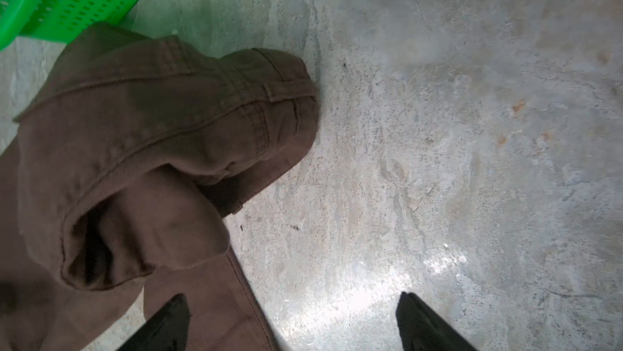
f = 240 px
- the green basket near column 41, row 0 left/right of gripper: Left
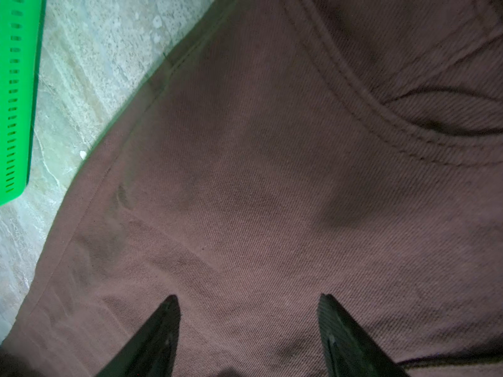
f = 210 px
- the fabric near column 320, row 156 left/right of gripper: Right
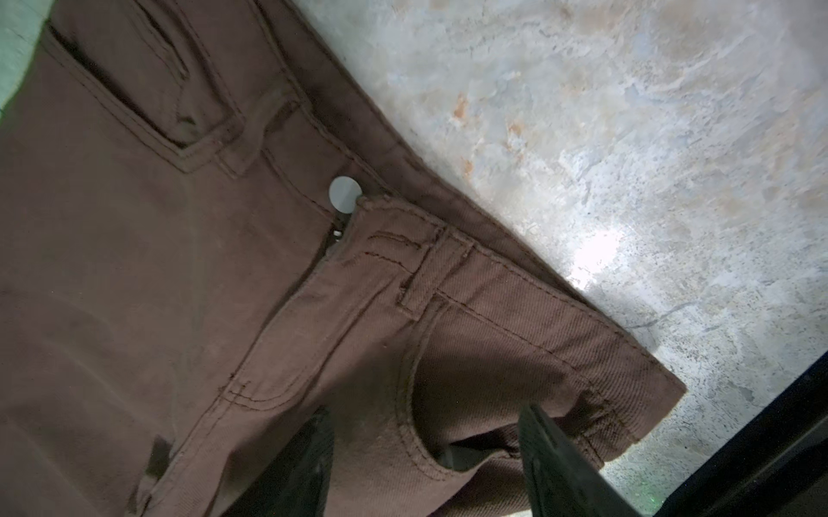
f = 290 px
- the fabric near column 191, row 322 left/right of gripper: Left
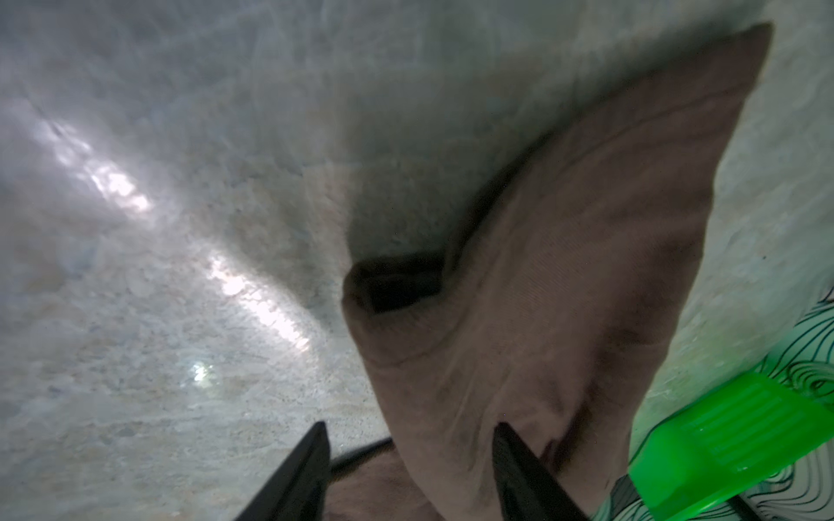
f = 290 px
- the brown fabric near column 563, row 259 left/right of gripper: Right
